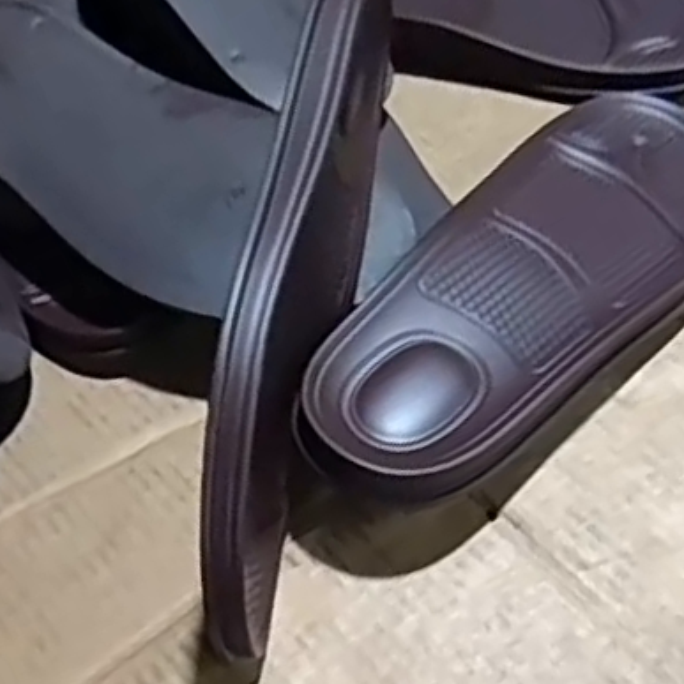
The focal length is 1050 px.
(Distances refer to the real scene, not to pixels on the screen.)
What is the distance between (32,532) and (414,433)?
0.155 meters

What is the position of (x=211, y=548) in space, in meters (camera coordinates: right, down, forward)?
(-0.038, 0.060, 0.302)

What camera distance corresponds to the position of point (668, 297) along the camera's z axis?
41.5 centimetres

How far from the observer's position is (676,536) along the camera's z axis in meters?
0.370

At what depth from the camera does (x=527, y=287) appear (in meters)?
0.411

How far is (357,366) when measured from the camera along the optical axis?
1.241ft

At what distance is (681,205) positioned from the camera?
17.95 inches

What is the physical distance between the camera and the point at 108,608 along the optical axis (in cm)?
37.6

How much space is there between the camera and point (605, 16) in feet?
1.837

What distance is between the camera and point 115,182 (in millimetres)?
450

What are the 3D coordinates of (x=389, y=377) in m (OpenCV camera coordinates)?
(0.017, 0.014, 0.384)

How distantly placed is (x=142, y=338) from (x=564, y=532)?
0.187 meters

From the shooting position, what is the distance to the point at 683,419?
0.404 metres

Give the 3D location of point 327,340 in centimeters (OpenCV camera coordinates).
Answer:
(-0.5, 0.0, 38.8)
